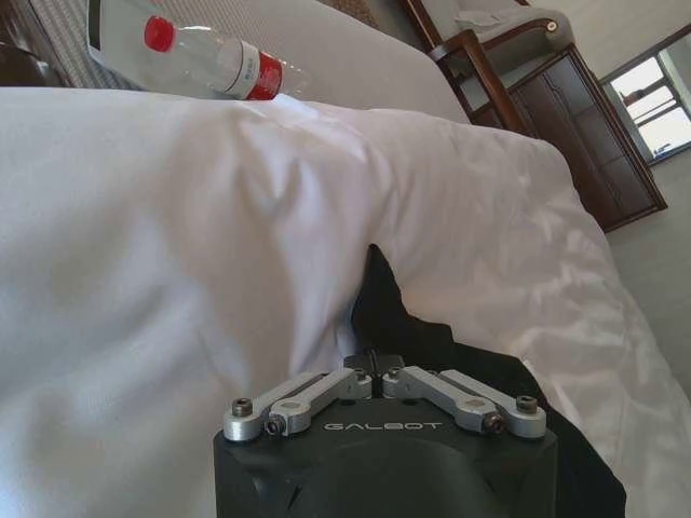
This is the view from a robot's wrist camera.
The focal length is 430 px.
### So how far away from us is the spot at (651, 500) in this picture (meters)? Round it.
It's about 0.5 m away.

### which is nearer, the spot at (636, 46) or the spot at (354, 210)
The spot at (354, 210) is closer to the camera.

### What's the camera depth reading for the spot at (517, 193) (meters)? Round it.
Roughly 0.6 m.

### closer to camera: the spot at (569, 186) or the spot at (586, 76)?
Pretty sure it's the spot at (569, 186).

### Find the real distance, not the image one, between the spot at (517, 193) and the spot at (569, 186). In meters, please. Round it.
My estimate is 0.9 m.

